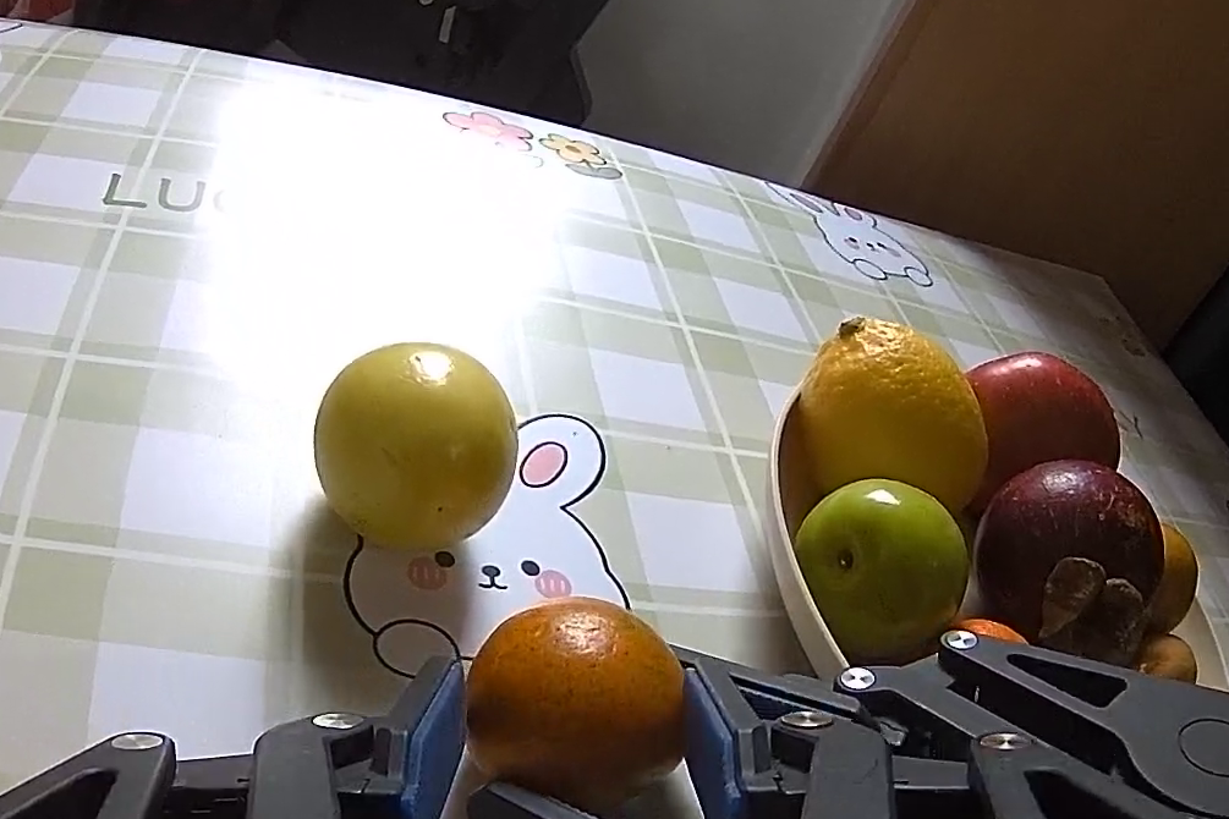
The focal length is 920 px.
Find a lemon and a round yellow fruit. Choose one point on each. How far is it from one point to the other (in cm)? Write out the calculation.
Lemon: at (892, 412), depth ≈ 23.6 cm
Round yellow fruit: at (415, 441), depth ≈ 18.4 cm
Gap across the image ≈ 11.9 cm
Depth gap = 23.6 - 18.4 = 5.2 cm
Straight-line distance = sqrt(gap across the image^2 + depth gap^2) = sqrt(11.9^2 + 5.2^2) = 13.0 cm
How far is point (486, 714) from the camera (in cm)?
15.5
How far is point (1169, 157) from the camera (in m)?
0.527
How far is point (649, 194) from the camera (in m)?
0.390
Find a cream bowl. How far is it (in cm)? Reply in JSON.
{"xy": [791, 551], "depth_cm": 21.6}
